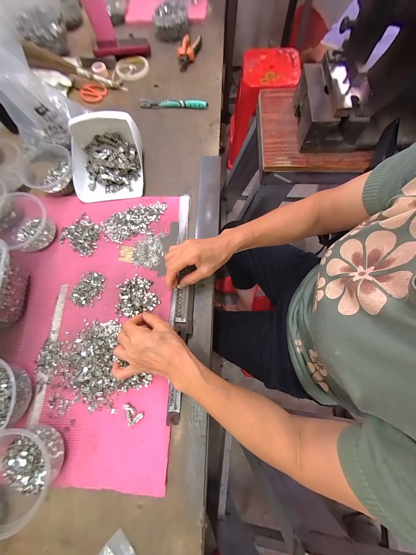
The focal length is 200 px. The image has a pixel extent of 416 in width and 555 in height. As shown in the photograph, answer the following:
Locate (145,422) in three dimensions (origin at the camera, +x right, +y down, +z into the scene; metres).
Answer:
(-0.100, 0.233, 0.316)

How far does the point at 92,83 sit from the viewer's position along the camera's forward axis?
1.826 ft

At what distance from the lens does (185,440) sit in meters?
0.316

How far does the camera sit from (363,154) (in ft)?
1.655

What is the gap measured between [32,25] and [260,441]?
1.094 m

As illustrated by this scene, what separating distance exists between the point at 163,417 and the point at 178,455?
0.059m

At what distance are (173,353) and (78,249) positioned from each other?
300 mm

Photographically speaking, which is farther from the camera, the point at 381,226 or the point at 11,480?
the point at 11,480

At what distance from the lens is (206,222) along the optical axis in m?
0.428

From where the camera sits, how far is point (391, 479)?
0.172 meters

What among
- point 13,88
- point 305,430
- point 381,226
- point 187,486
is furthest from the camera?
point 13,88

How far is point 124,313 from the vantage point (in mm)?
366

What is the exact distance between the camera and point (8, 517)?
27.0 cm

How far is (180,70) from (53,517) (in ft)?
3.360

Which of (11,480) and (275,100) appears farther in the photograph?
(275,100)

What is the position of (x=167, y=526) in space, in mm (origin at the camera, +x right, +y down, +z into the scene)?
(-59, 359, 283)

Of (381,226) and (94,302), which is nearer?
(381,226)

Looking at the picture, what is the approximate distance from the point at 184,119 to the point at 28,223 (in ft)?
1.503

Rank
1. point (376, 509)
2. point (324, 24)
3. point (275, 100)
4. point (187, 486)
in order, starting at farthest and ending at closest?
point (324, 24) > point (275, 100) > point (187, 486) > point (376, 509)

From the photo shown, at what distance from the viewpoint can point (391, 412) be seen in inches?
7.21

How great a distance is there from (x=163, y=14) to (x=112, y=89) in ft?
1.027

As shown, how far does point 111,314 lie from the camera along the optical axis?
37.1 cm

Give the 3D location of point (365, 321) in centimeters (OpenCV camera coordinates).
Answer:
(18.8, 5.2, 23.5)
